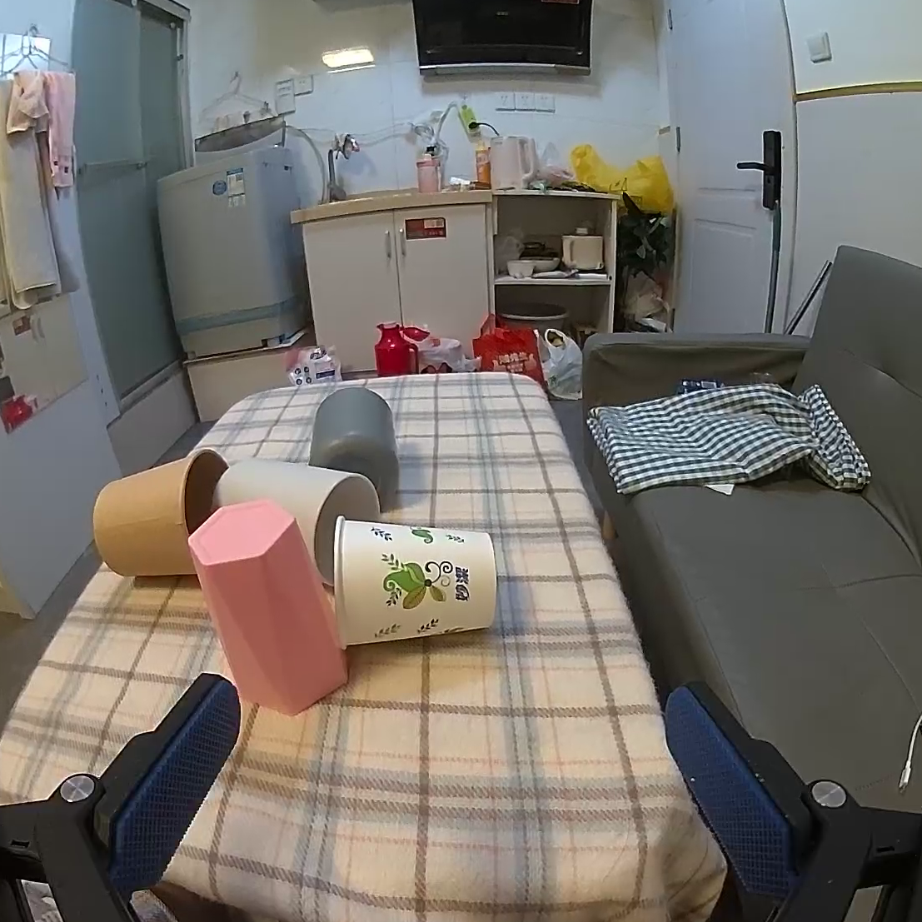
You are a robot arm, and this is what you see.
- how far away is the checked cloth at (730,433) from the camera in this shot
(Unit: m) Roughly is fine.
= 0.81
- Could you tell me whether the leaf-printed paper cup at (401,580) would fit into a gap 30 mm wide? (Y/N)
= N.
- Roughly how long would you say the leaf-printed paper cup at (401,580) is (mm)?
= 79
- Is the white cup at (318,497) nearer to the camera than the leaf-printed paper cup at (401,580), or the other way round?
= leaf-printed paper cup
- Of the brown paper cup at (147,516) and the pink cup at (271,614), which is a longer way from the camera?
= brown paper cup
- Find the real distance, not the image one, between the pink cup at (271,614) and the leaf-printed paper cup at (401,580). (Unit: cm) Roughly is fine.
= 7
